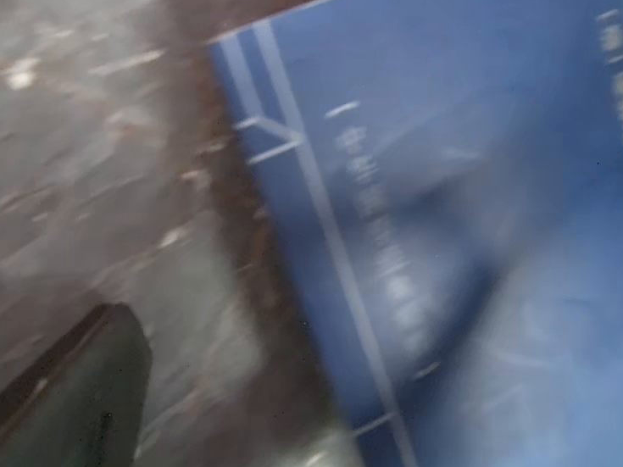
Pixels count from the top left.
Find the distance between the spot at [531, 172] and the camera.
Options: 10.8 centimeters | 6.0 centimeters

10.8 centimeters

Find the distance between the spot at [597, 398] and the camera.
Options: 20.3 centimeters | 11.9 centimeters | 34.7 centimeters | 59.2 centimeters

11.9 centimeters

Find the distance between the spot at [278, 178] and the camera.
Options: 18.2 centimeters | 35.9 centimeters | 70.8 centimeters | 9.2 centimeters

9.2 centimeters

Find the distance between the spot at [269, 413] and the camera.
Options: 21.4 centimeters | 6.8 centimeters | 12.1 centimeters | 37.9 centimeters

12.1 centimeters

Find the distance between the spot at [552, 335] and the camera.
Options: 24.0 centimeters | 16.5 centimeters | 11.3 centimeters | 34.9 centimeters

11.3 centimeters

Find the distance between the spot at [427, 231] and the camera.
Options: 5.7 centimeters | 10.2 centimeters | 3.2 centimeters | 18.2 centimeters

10.2 centimeters

